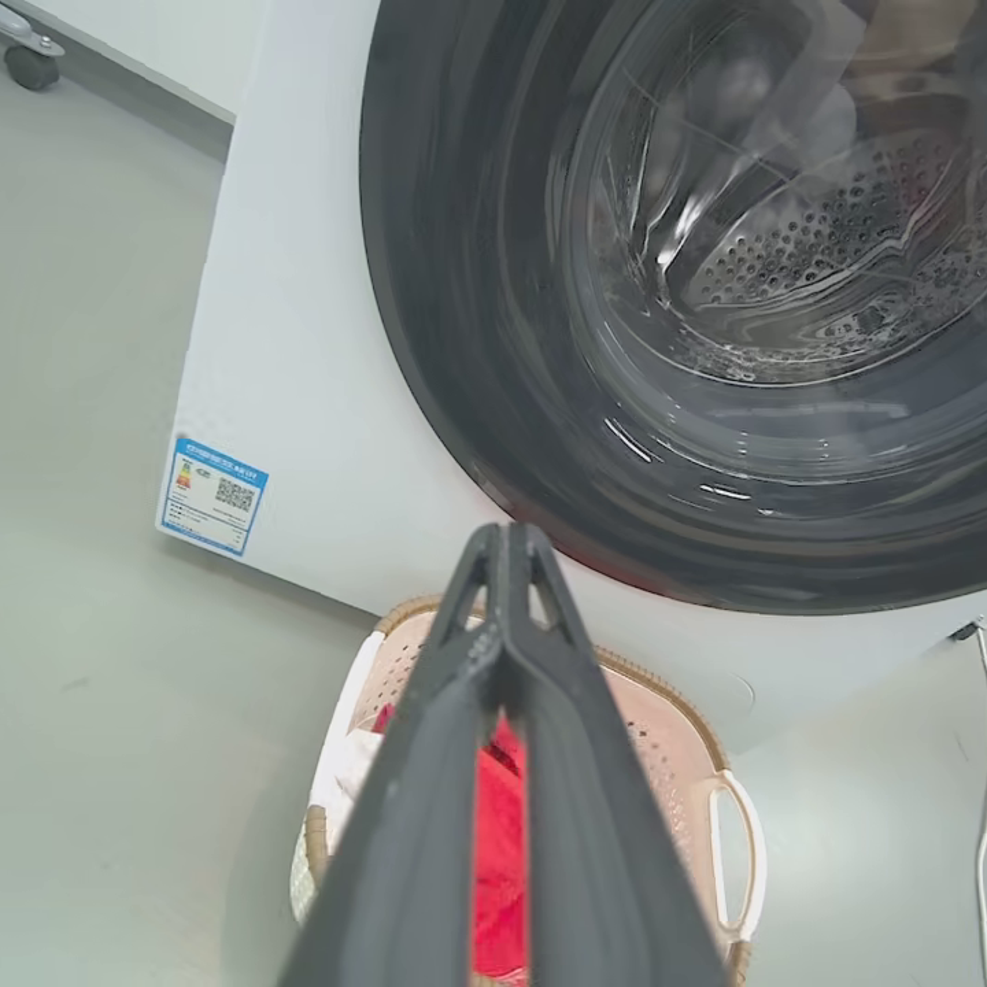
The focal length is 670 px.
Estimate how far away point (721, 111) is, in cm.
33.4
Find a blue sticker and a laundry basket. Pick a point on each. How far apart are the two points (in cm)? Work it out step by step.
Blue sticker: at (213, 498), depth ≈ 52.7 cm
Laundry basket: at (681, 756), depth ≈ 51.8 cm
Difference across the image ≈ 41.9 cm
Depth difference = 52.7 - 51.8 = 0.9 cm
Total distance = √(difference across the image² + depth difference²) = √(41.9² + 0.9²) = 41.9 cm
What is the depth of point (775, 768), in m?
0.759
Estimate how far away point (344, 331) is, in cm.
40.5
